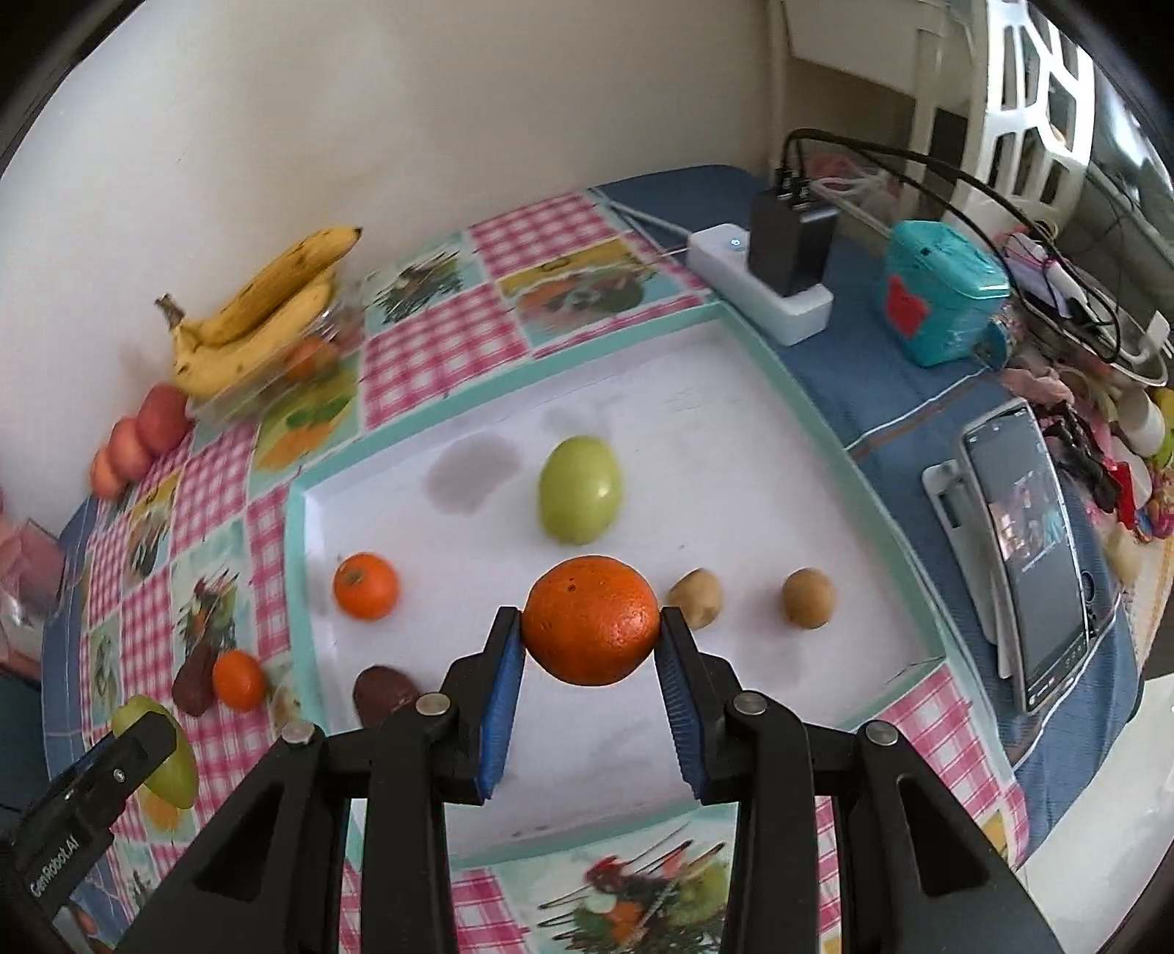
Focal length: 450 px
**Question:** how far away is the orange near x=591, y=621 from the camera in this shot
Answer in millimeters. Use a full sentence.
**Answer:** Relative to the camera, the orange near x=591, y=621 sits at a depth of 100mm.

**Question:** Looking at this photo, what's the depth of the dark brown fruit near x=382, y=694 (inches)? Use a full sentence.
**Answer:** Relative to the camera, the dark brown fruit near x=382, y=694 sits at a depth of 6.9in.

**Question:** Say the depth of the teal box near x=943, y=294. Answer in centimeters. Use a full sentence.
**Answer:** The z-distance from the camera to the teal box near x=943, y=294 is 18.9cm.

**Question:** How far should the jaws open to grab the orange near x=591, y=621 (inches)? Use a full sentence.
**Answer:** The true width of the orange near x=591, y=621 is 1.3in.

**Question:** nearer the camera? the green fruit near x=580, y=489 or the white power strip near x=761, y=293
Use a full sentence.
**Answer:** Checking the green fruit near x=580, y=489 against the white power strip near x=761, y=293, the one with less depth is the green fruit.

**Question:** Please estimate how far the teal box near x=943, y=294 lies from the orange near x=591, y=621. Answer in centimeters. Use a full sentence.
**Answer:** distance from the teal box near x=943, y=294 to the orange near x=591, y=621 is roughly 28.3cm

